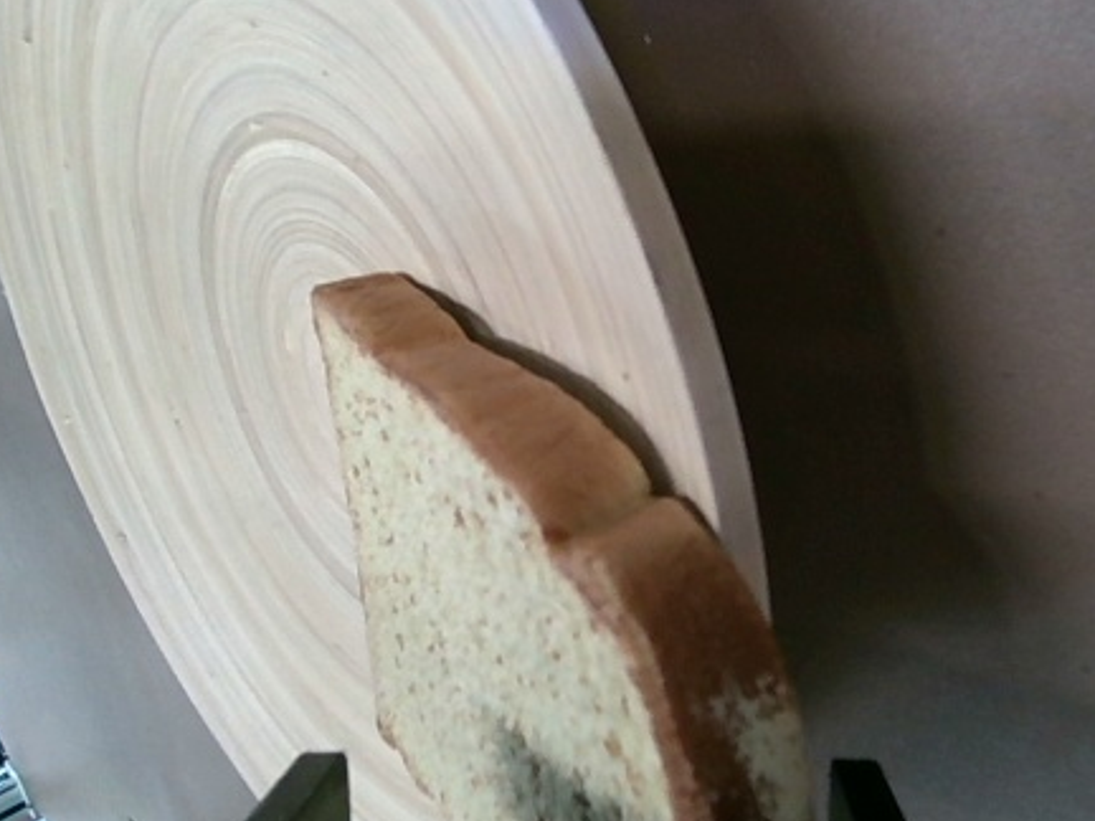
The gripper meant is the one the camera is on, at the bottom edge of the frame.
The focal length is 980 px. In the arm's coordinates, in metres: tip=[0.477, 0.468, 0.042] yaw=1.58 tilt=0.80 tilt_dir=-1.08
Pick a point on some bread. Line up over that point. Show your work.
Bread: at (581, 657)
Going straight down, the gripper lands at: (595, 791)
Error right in the picture ≈ 0.017 m
Error up in the picture ≈ 0.048 m
Picture right, in the arm's axes = (cos(yaw), sin(yaw)) = (cos(1.58), sin(1.58)) = (-0.009, 1.000)
Picture up, in the arm's axes = (-sin(yaw), cos(yaw)) = (-1.000, -0.009)
Move = error right × picture right + error up × picture up = 0.017 × (-0.009, 1.000) + 0.048 × (-1.000, -0.009) = (-0.048, 0.017) m
Goal = tip + move = (0.477, 0.468) + (-0.048, 0.017) = (0.429, 0.485) m
Length of the move = √((-0.048)² + 0.017²) = 0.051 m
Lined up already (within 0.02 m)? 0.051 ≥ 0.02, so no
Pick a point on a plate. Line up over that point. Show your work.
Plate: at (196, 155)
Going straight down, the gripper lands at: (595, 791)
Error right in the picture ≈ -0.158 m
Error up in the picture ≈ 0.084 m
Picture right, in the arm's axes = (cos(yaw), sin(yaw)) = (cos(1.58), sin(1.58)) = (-0.009, 1.000)
Picture up, in the arm's axes = (-sin(yaw), cos(yaw)) = (-1.000, -0.009)
Move = error right × picture right + error up × picture up = -0.158 × (-0.009, 1.000) + 0.084 × (-1.000, -0.009) = (-0.083, -0.159) m
Goal = tip + move = (0.477, 0.468) + (-0.083, -0.159) = (0.394, 0.309) m
Length of the move = √((-0.083)² + (-0.159)²) = 0.179 m
Lined up already (within 0.02 m)? 0.179 ≥ 0.02, so no
